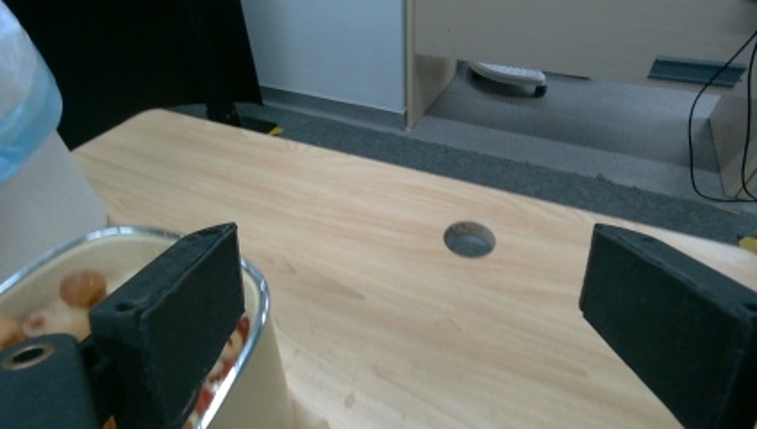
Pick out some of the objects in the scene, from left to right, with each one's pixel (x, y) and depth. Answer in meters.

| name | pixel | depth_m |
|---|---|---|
| white trash bin | [47, 202] | 0.312 |
| brown round object | [84, 288] | 0.214 |
| black cloth | [111, 61] | 1.435 |
| cream metal bucket | [254, 394] | 0.173 |
| white power strip | [500, 74] | 1.807 |

